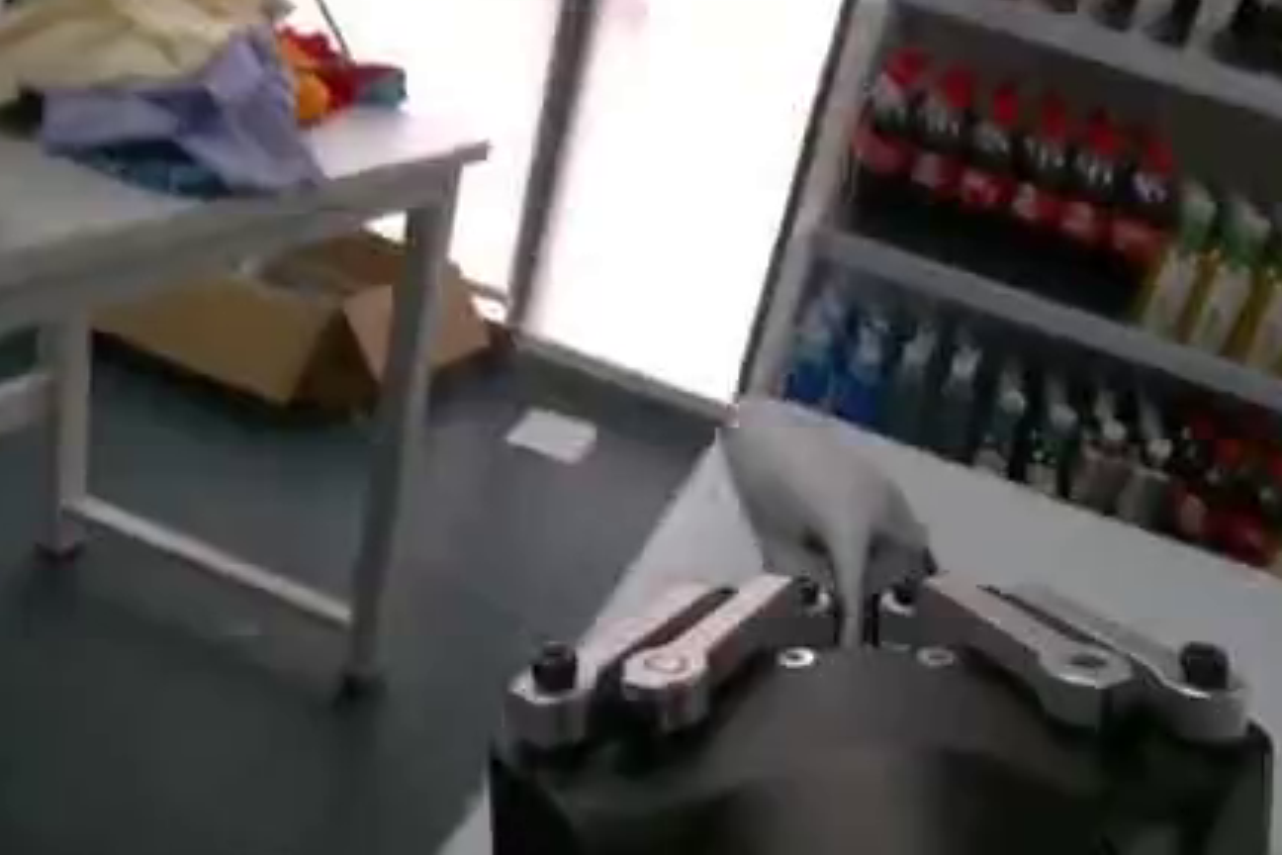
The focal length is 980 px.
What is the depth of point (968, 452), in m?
1.432
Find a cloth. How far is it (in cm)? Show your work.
Location: (197, 135)
Opposite edges: (97, 162), (292, 101)
Size in pixels = √((292 − 97)² + (162 − 101)²) = 204 px
Real size ≈ 15.6 cm
Distance from the camera = focal length × real size ÷ size in pixels = 980 × 15.6 ÷ 204 = 74.9 cm
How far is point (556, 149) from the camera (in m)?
2.091
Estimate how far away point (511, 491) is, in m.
1.797
